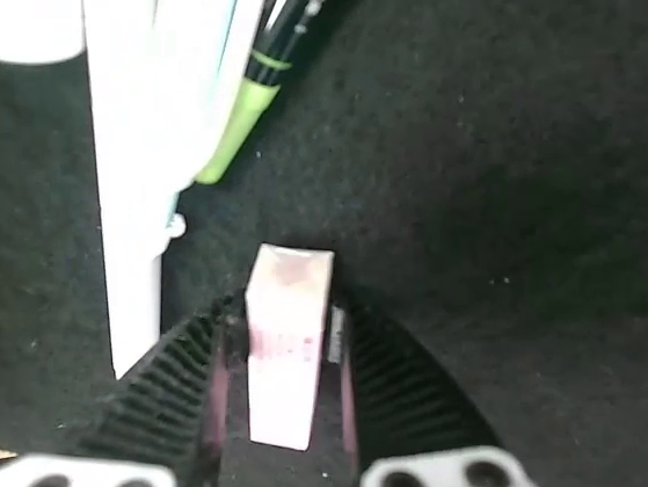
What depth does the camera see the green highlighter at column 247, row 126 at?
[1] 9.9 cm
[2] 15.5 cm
[1]
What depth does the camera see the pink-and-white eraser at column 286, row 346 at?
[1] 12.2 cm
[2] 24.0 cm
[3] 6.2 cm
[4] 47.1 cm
[1]
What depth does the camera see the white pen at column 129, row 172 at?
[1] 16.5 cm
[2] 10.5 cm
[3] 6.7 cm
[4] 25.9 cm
[2]
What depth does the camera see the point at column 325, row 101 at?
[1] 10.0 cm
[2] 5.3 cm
[1]
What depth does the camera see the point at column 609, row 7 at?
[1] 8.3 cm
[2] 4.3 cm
[1]
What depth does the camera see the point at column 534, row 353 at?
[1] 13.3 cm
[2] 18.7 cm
[1]
